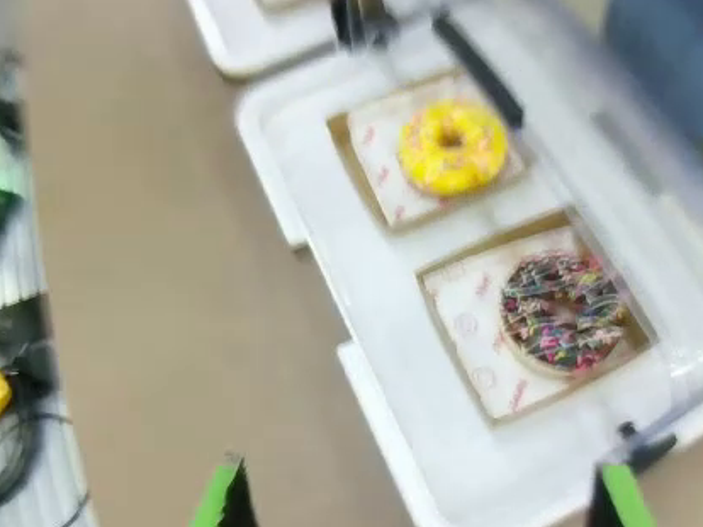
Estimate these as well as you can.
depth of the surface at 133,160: 60.4 centimeters.
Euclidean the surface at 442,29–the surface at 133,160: 38.0 centimeters.
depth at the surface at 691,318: 26.6 centimeters.
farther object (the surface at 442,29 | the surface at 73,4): The surface at 73,4.
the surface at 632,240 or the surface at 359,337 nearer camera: The surface at 632,240.
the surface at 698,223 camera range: 29.4 centimeters.
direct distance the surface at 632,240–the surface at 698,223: 5.2 centimeters.
